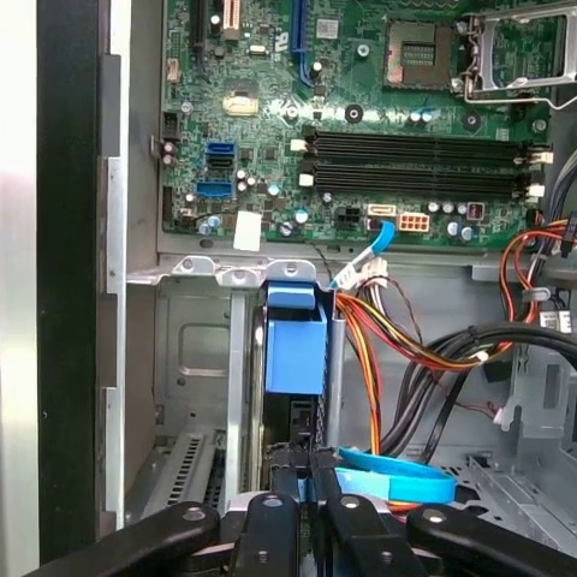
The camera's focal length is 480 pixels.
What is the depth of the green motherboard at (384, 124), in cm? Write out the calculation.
Actual span: about 25.2 cm
Edges: (161, 124), (547, 124)
Apparent span = 547 - 161 = 386 px
Distance = focal length * actual span / apparent span = 480 * 25.2 / 386 = 31.3 cm
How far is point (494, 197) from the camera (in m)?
0.313
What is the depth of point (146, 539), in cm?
9.5
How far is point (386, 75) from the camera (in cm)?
30.7
